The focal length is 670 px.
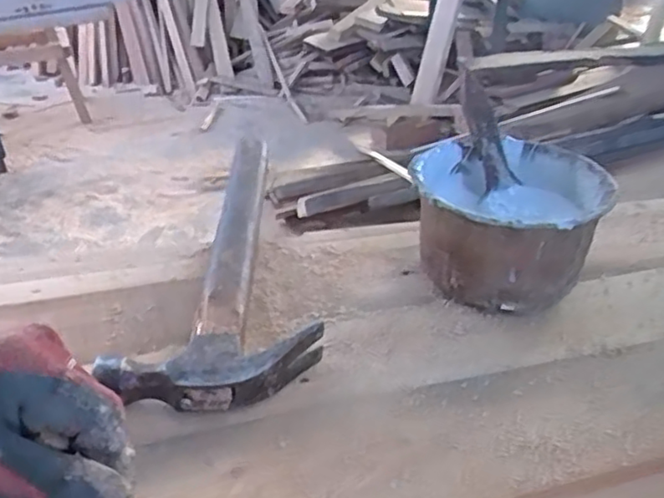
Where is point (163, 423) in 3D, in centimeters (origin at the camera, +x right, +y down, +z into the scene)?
(-9.3, 9.6, 36.8)

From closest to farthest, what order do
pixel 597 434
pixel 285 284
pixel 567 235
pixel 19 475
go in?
pixel 19 475, pixel 597 434, pixel 567 235, pixel 285 284

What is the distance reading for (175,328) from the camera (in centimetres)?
44.3

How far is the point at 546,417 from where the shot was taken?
15.29 inches

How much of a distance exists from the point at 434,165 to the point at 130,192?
2.32m

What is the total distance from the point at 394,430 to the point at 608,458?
11.7 centimetres

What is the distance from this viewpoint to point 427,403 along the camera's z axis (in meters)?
0.39

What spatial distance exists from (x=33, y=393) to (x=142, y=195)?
244.2 cm

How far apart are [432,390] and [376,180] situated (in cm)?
200.1

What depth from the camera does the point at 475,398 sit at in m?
0.40

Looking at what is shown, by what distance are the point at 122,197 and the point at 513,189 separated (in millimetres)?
2380

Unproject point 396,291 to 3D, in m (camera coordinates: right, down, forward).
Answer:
(0.048, 0.031, 0.493)

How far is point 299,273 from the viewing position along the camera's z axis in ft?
1.65

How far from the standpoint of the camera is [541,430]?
38.0 centimetres

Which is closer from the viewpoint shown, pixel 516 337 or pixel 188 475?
pixel 188 475

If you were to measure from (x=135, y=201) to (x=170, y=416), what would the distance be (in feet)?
7.80

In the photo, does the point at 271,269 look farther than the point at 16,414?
Yes

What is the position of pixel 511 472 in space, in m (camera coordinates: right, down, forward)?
(0.095, 0.118, 0.355)

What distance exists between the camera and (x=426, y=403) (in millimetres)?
393

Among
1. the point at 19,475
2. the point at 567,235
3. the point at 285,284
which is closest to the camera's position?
the point at 19,475

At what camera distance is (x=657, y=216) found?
24.37 inches

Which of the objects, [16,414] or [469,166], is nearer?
[16,414]

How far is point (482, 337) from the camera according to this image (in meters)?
0.45
